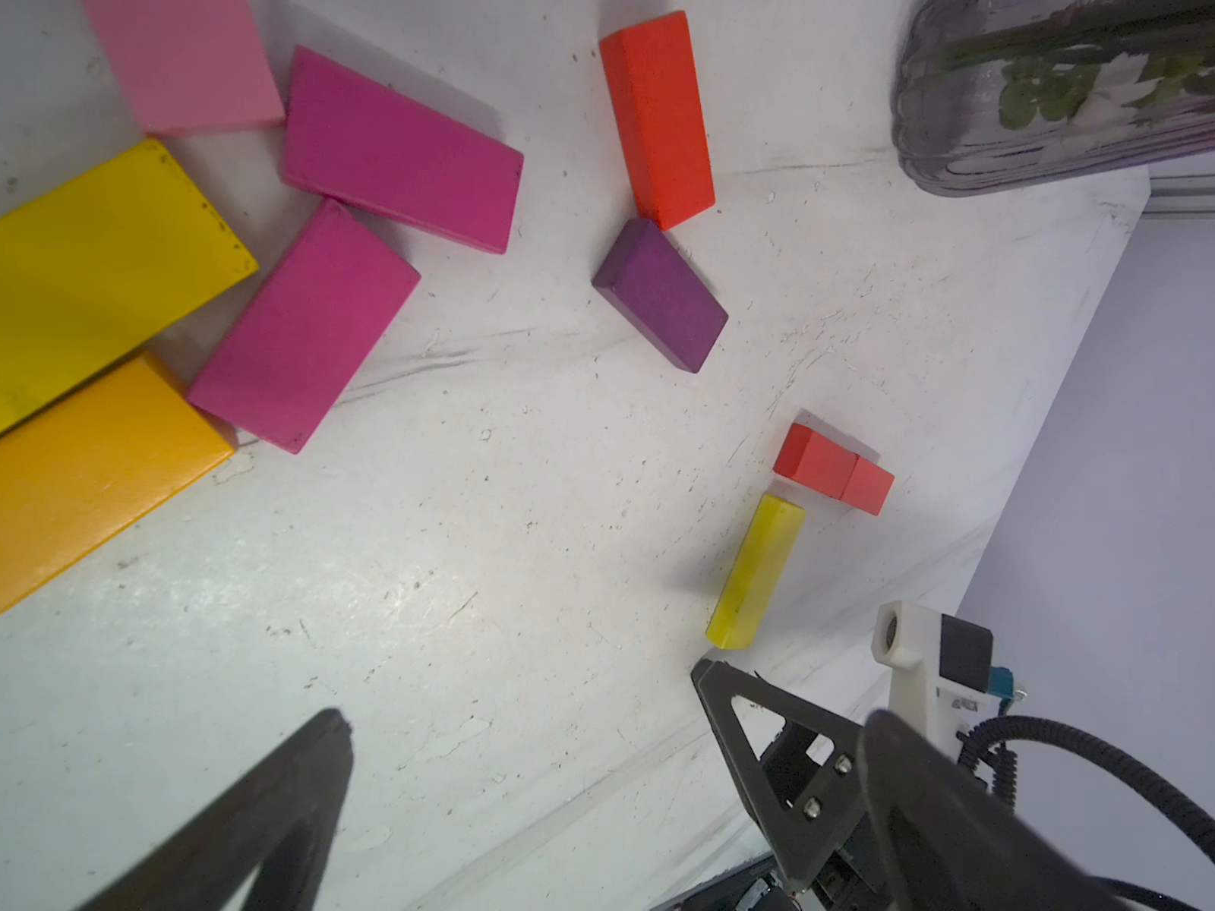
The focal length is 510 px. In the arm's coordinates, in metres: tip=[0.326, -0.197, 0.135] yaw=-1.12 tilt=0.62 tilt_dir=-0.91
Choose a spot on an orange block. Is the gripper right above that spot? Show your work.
Orange block: at (59, 480)
Going straight down, the gripper lands at: (427, 506)
Offset right in the picture ≈ -0.083 m
Offset up in the picture ≈ 0.035 m
Picture right, in the arm's axes = (cos(yaw), sin(yaw)) = (cos(-1.12), sin(-1.12)) = (0.436, -0.900)
Picture up, in the arm's axes = (-sin(yaw), cos(yaw)) = (0.900, 0.436)
Move = offset right * picture right + offset up * picture up = -0.083 * (0.436, -0.900) + 0.035 * (0.900, 0.436) = (-0.005, 0.090) m
Target = tip + move = (0.326, -0.197) + (-0.005, 0.090) = (0.321, -0.107) m
Distance to move = sqrt((-0.005)^2 + 0.090^2) = 0.090 m
Lined up (within 0.02 m)? 0.090 >= 0.02, so no
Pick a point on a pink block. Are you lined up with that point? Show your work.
Pink block: at (184, 63)
Going straight down, the gripper lands at: (427, 506)
Offset right in the picture ≈ -0.042 m
Offset up in the picture ≈ 0.116 m
Picture right, in the arm's axes = (cos(yaw), sin(yaw)) = (cos(-1.12), sin(-1.12)) = (0.436, -0.900)
Picture up, in the arm's axes = (-sin(yaw), cos(yaw)) = (0.900, 0.436)
Move = offset right * picture right + offset up * picture up = -0.042 * (0.436, -0.900) + 0.116 * (0.900, 0.436) = (0.086, 0.088) m
Target = tip + move = (0.326, -0.197) + (0.086, 0.088) = (0.412, -0.109) m
Distance to move = sqrt(0.086^2 + 0.088^2) = 0.123 m
Lined up (within 0.02 m)? 0.123 >= 0.02, so no
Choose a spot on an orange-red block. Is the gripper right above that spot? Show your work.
Orange-red block: at (655, 118)
Going straight down, the gripper lands at: (427, 506)
Offset right in the picture ≈ 0.087 m
Offset up in the picture ≈ 0.120 m
Picture right, in the arm's axes = (cos(yaw), sin(yaw)) = (cos(-1.12), sin(-1.12)) = (0.436, -0.900)
Picture up, in the arm's axes = (-sin(yaw), cos(yaw)) = (0.900, 0.436)
Move = offset right * picture right + offset up * picture up = 0.087 * (0.436, -0.900) + 0.120 * (0.900, 0.436) = (0.146, -0.026) m
Target = tip + move = (0.326, -0.197) + (0.146, -0.026) = (0.472, -0.223) m
Distance to move = sqrt(0.146^2 + (-0.026)^2) = 0.148 m
Lined up (within 0.02 m)? 0.148 >= 0.02, so no
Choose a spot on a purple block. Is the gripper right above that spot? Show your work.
Purple block: at (659, 291)
Going straight down, the gripper lands at: (427, 506)
Offset right in the picture ≈ 0.092 m
Offset up in the picture ≈ 0.066 m
Picture right, in the arm's axes = (cos(yaw), sin(yaw)) = (cos(-1.12), sin(-1.12)) = (0.436, -0.900)
Picture up, in the arm's axes = (-sin(yaw), cos(yaw)) = (0.900, 0.436)
Move = offset right * picture right + offset up * picture up = 0.092 * (0.436, -0.900) + 0.066 * (0.900, 0.436) = (0.100, -0.054) m
Target = tip + move = (0.326, -0.197) + (0.100, -0.054) = (0.426, -0.251) m
Distance to move = sqrt(0.100^2 + (-0.054)^2) = 0.114 m
Lined up (within 0.02 m)? 0.114 >= 0.02, so no
